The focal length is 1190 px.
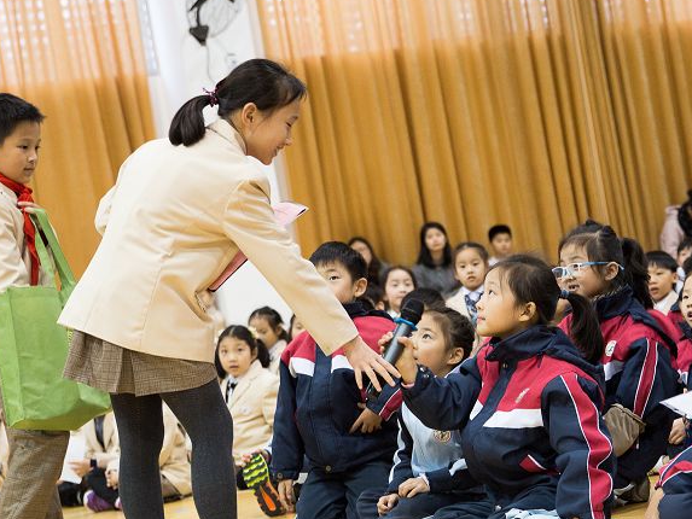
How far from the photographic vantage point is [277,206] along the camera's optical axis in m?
2.79

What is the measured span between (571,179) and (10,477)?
6.21m

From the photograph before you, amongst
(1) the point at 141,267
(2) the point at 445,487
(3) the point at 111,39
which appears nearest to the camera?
(1) the point at 141,267

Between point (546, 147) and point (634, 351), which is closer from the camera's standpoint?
point (634, 351)

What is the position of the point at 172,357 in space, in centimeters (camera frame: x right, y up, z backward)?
(-37, -21, -250)

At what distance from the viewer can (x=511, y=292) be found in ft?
9.17

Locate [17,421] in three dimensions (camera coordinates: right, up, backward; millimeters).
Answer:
(-797, -394, -2883)

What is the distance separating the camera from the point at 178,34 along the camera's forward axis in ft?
25.6

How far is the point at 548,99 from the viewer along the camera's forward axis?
336 inches

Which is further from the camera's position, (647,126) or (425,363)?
(647,126)

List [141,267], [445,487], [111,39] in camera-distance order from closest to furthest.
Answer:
[141,267]
[445,487]
[111,39]

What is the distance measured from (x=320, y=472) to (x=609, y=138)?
5826mm

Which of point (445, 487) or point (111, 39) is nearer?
point (445, 487)

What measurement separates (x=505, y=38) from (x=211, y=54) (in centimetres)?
221

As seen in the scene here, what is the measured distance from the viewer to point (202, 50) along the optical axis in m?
7.57

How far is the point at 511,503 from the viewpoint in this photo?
8.86 ft

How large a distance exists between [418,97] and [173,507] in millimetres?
4185

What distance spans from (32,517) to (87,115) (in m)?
5.01

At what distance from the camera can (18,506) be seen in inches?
118

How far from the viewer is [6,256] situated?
3.00 meters

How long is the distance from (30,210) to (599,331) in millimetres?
1562

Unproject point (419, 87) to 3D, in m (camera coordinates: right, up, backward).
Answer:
(0.51, 1.19, -8.24)

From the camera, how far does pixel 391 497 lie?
3.06 metres
